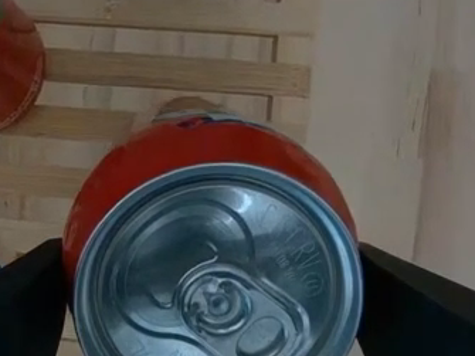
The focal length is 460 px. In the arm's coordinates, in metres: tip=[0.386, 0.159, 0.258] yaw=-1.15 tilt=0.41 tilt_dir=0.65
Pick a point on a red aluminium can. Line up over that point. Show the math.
Red aluminium can: pixel (207, 281)
Where the gripper would land: (218, 267)
Offset right in the image ≈ -0.002 m
Offset up in the image ≈ 0.000 m
Image right, in the arm's axes = (cos(yaw), sin(yaw)) = (cos(-1.15), sin(-1.15)) = (0.408, -0.913)
Image up, in the arm's axes = (-sin(yaw), cos(yaw)) = (0.913, 0.408)
Move = offset right × image right + offset up × image up = -0.002 × (0.408, -0.913) + 0.000 × (0.913, 0.408) = (-0.001, 0.002) m
Goal = tip + move = (0.386, 0.159) + (-0.001, 0.002) = (0.385, 0.161) m
Length of the move = √((-0.001)² + 0.002²) = 0.002 m
Lined up already (within 0.02 m)? 0.002 < 0.02, so yes
